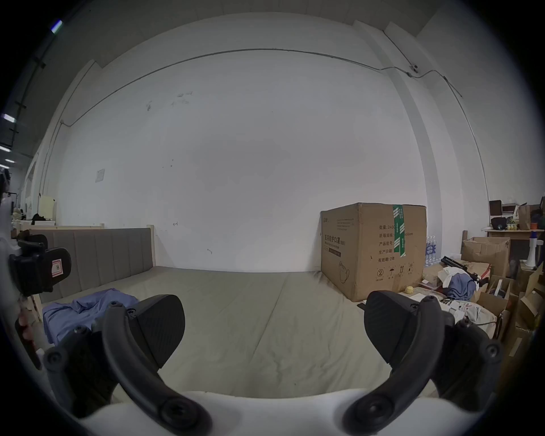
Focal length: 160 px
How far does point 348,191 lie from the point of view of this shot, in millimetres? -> approx. 1318 mm
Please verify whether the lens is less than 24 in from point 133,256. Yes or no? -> no
